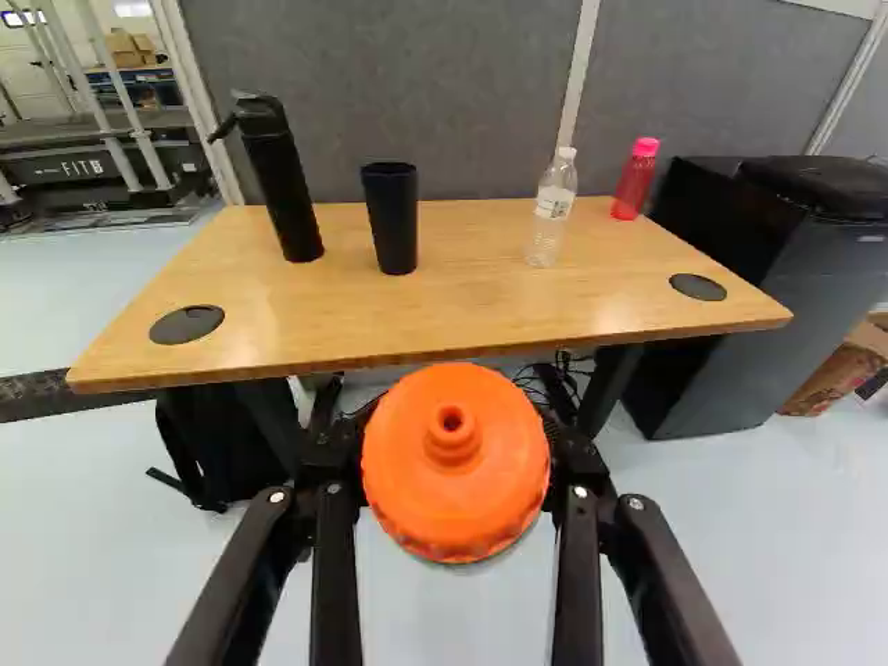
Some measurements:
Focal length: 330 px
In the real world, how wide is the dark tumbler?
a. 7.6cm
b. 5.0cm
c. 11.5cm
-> a
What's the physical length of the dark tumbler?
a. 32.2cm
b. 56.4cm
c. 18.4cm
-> c
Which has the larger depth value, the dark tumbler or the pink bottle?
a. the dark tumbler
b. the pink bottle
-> b
